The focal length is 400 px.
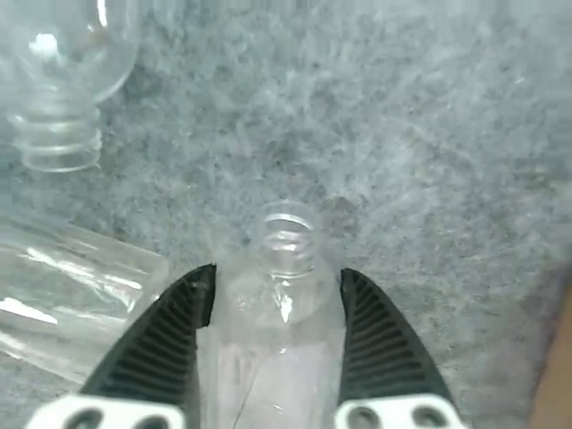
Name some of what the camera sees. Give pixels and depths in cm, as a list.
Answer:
- uncapped bottle [288, 234]: 13.0 cm

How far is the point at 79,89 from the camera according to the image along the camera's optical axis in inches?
4.38

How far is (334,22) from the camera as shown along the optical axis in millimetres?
102

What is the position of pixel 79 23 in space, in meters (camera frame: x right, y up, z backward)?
(-0.055, 0.049, -0.103)

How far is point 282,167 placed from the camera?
12.3cm

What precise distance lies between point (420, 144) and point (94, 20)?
9.3 centimetres

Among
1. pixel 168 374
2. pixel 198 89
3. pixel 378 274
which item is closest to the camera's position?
pixel 168 374

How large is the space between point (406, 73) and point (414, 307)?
0.274 ft

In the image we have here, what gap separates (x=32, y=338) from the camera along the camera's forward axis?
0.166 m

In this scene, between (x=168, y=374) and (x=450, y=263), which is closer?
(x=168, y=374)

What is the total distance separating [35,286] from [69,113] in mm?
75

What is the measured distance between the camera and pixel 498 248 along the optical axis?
5.26 inches

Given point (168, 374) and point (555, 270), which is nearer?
point (168, 374)

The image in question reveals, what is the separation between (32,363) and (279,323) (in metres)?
0.120

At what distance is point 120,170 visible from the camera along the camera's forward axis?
0.126 meters

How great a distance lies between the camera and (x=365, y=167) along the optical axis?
12.1 cm

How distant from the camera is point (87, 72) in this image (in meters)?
0.110

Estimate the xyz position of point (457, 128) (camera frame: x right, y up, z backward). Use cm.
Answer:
(4.6, 2.5, -11.4)
